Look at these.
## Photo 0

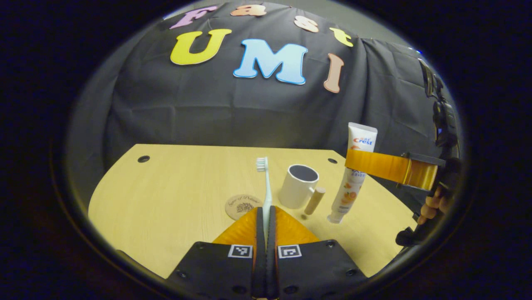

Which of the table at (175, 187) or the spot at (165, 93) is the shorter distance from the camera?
table at (175, 187)
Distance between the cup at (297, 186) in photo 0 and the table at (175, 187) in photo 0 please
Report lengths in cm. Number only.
33.6
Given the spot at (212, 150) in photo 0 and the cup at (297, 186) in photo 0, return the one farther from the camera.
spot at (212, 150) in photo 0
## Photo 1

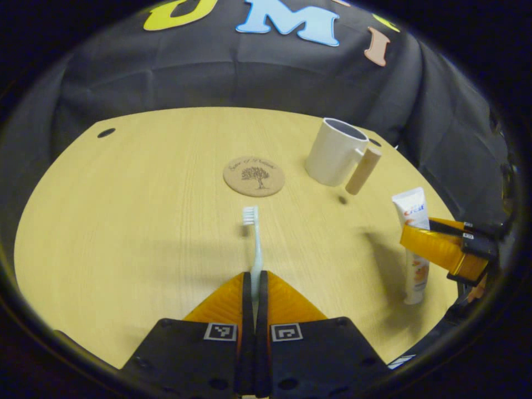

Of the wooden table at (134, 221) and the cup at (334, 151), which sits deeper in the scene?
cup
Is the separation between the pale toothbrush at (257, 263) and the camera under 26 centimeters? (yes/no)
yes
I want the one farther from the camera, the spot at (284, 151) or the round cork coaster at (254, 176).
spot at (284, 151)
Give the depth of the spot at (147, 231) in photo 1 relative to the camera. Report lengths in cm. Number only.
16.8
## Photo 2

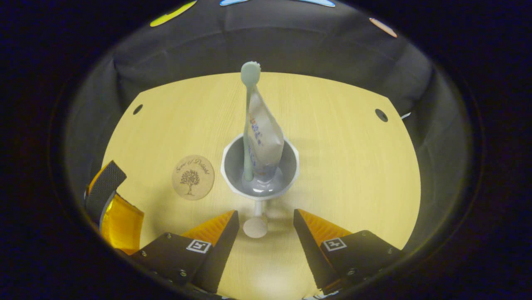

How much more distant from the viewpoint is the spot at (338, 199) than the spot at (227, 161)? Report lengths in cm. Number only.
5.7
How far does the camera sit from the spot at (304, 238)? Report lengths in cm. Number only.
10.1
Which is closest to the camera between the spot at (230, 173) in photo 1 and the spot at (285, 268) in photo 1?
spot at (285, 268) in photo 1
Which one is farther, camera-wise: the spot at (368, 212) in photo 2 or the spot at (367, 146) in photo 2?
spot at (367, 146) in photo 2
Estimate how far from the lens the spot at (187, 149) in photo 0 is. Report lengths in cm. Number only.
54.5
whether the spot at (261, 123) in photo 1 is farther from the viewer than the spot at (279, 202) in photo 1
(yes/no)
yes
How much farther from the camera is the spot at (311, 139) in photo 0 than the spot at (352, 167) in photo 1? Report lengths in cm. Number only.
63.9
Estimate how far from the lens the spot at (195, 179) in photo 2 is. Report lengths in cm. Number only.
20.8
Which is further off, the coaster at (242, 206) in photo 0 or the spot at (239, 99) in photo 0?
spot at (239, 99) in photo 0
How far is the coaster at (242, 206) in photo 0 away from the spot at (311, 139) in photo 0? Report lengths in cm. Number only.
76.4
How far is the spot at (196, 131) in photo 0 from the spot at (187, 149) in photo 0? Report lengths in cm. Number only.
20.4
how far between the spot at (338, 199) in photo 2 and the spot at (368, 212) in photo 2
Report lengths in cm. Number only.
8.3
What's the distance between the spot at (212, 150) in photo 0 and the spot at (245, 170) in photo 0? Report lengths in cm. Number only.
22.0
